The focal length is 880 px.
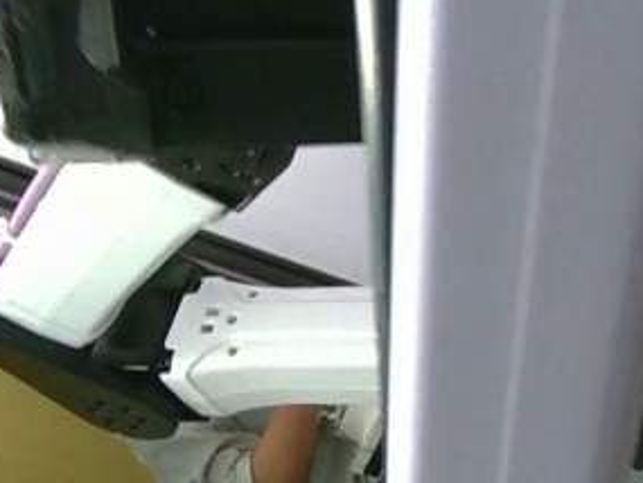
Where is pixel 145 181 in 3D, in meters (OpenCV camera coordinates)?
(-0.064, -0.022, 0.344)

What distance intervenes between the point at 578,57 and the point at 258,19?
0.137m

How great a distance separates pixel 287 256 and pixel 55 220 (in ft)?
1.427

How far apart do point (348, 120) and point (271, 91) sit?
1.6 centimetres

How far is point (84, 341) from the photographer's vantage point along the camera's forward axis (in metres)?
0.464

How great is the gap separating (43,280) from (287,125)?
11.25 inches

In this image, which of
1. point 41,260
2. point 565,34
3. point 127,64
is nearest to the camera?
point 565,34

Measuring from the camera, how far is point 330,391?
0.441 m

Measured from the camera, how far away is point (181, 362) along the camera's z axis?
1.517 feet

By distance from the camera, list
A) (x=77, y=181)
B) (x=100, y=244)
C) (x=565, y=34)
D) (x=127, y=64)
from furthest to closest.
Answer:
(x=100, y=244) → (x=77, y=181) → (x=127, y=64) → (x=565, y=34)

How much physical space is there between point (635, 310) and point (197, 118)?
0.138 meters

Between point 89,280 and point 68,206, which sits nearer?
point 68,206

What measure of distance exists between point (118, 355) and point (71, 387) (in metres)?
0.033

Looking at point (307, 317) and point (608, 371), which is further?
point (307, 317)

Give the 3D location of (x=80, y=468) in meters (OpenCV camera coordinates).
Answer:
(-0.935, 0.896, 3.631)

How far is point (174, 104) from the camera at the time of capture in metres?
0.171

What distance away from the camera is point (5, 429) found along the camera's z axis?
3.678 m

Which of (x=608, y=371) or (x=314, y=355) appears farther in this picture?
(x=314, y=355)

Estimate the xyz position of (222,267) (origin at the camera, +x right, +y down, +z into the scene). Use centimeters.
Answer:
(-8.6, 2.4, 81.1)

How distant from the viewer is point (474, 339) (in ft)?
0.146

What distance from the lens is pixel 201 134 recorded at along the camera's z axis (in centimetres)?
17.4

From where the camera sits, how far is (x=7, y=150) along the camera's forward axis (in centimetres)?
78.9

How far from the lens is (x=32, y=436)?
12.038 feet
